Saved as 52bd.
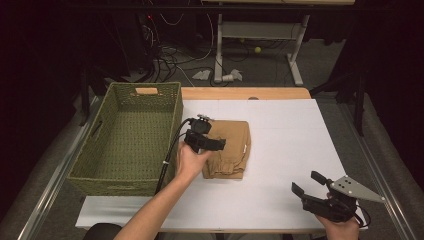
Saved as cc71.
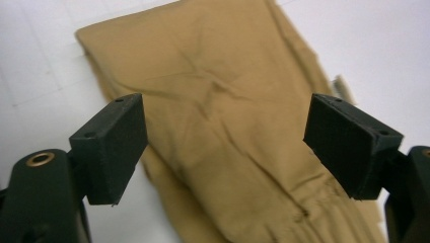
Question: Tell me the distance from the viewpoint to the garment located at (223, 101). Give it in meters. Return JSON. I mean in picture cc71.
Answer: {"answer_m": 0.155}

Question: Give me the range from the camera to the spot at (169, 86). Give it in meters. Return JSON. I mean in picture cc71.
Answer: {"answer_m": 0.138}

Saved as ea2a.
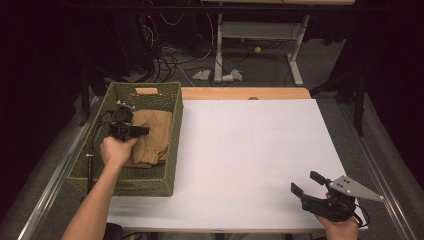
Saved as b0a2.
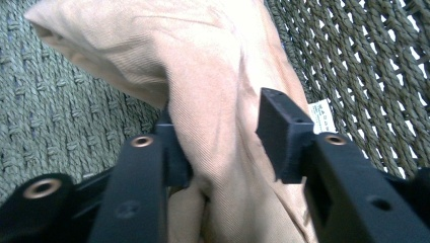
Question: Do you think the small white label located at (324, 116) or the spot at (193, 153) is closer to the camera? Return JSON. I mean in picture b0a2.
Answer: {"answer": "spot at (193, 153)"}

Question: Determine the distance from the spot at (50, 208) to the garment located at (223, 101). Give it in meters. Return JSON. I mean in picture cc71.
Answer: {"answer_m": 0.118}

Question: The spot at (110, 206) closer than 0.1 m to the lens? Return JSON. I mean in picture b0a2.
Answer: {"answer": true}

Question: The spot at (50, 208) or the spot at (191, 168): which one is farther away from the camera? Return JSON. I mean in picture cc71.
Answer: {"answer": "spot at (191, 168)"}

